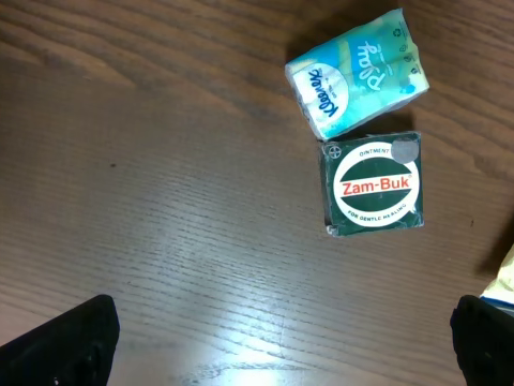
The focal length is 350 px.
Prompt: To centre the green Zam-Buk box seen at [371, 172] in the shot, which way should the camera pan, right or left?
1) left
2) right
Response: 2)

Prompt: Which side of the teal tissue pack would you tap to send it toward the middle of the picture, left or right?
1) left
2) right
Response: 2)

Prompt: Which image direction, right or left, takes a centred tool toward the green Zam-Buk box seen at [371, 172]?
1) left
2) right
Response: 2)

